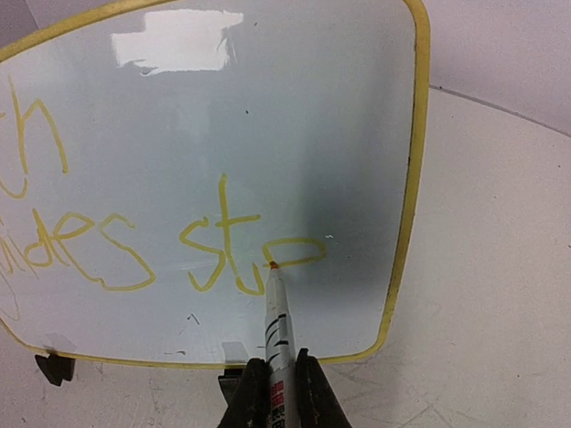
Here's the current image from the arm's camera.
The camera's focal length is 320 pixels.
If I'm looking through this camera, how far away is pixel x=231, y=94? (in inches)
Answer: The camera is 4.3 inches from pixel x=231, y=94.
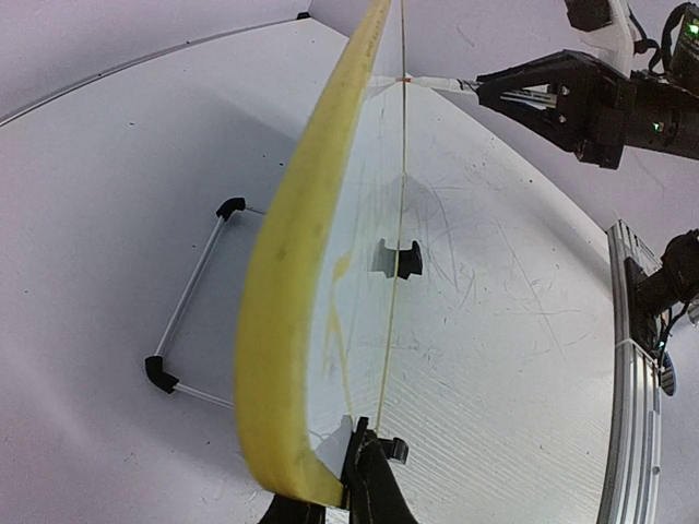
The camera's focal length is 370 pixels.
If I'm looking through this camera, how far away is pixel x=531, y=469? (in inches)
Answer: The camera is 10.0 inches from pixel x=531, y=469.
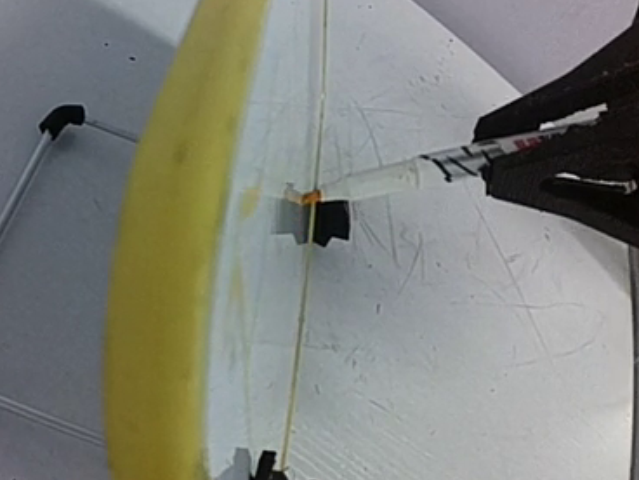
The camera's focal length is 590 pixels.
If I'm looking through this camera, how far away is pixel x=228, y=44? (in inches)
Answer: The camera is 2.5 inches from pixel x=228, y=44.
